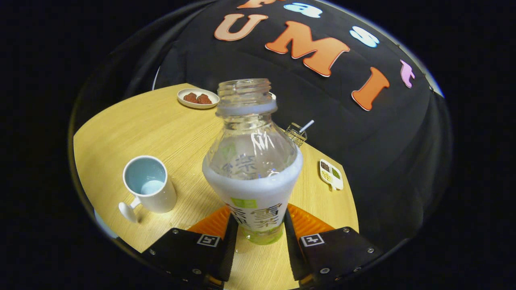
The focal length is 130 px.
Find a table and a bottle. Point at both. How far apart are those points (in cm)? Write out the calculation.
Table: pixel (169, 124), depth ~ 34.0 cm
Bottle: pixel (252, 160), depth ~ 6.7 cm
Gap across the image ~ 30.9 cm
Depth gap = 34.0 - 6.7 = 27.3 cm
Total distance = sqrt(gap across the image**2 + depth gap**2) = sqrt(30.9**2 + 27.3**2) = 41.2 cm
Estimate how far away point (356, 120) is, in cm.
53.7
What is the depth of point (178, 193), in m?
0.204
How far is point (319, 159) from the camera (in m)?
0.603
